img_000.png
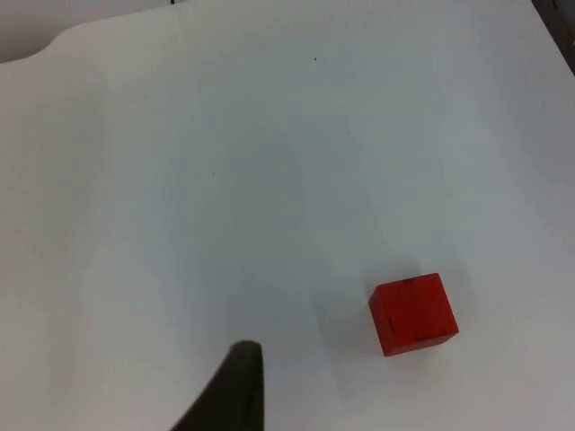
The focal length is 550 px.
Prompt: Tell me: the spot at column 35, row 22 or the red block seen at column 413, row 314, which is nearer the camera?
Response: the red block seen at column 413, row 314

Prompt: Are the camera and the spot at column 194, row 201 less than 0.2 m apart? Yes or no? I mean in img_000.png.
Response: no

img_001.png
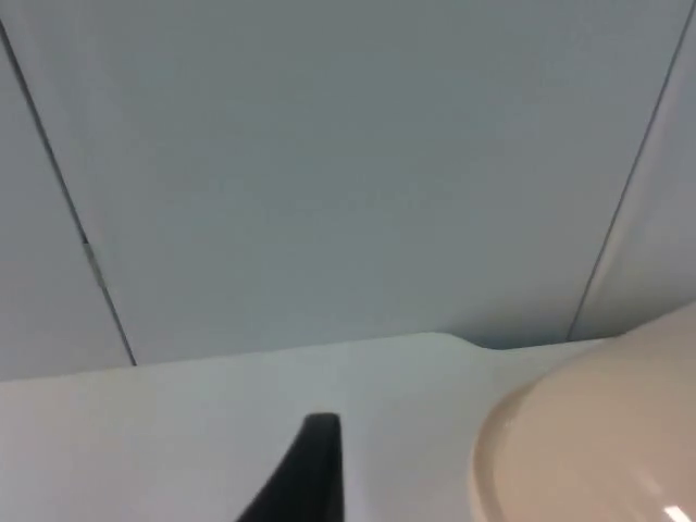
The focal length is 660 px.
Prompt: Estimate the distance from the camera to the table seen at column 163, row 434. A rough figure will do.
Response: about 0.54 m

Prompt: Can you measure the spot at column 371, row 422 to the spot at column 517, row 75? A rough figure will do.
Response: about 0.29 m

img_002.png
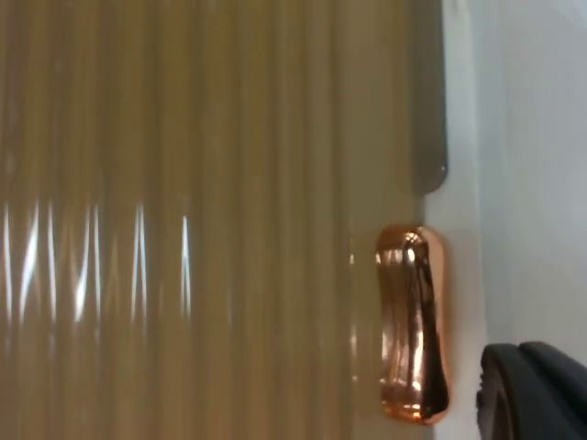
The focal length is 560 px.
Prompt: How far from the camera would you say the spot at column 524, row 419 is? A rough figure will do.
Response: about 0.09 m

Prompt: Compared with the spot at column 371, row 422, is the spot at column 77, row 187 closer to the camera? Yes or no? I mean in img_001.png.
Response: yes

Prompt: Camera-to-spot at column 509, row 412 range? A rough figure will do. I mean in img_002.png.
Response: about 0.09 m

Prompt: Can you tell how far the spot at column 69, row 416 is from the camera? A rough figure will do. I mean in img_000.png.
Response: about 0.44 m

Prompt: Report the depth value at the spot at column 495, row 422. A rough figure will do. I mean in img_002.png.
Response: about 0.11 m

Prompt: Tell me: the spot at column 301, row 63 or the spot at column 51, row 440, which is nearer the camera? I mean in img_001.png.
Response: the spot at column 301, row 63

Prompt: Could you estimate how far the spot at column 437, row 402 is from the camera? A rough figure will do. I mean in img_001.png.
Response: about 0.56 m

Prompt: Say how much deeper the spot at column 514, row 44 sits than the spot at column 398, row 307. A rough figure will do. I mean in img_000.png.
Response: about 0.16 m

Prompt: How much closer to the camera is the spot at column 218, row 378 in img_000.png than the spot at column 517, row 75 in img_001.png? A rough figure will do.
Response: 0.33 m

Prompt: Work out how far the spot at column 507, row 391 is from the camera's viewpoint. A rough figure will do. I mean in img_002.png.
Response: about 0.10 m

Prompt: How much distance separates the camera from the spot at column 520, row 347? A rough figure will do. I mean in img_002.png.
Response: about 0.12 m

